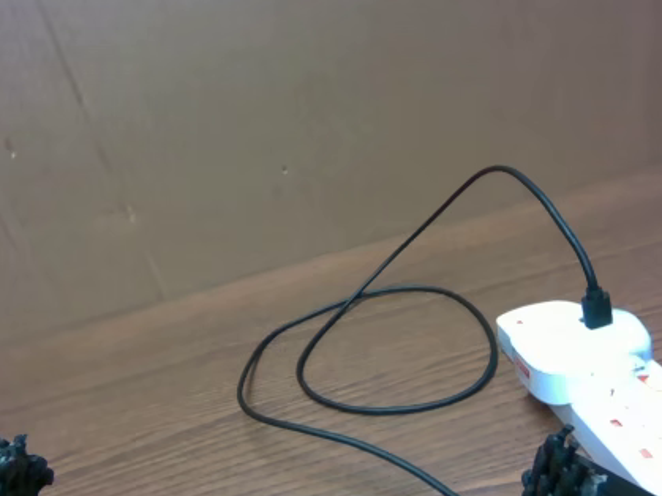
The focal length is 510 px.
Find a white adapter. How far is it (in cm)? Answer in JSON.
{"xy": [654, 433], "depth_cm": 25.6}
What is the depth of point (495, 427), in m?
0.33
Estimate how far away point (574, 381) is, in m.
0.29
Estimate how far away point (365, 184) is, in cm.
60.4
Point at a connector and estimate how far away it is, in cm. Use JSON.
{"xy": [598, 316], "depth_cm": 29.4}
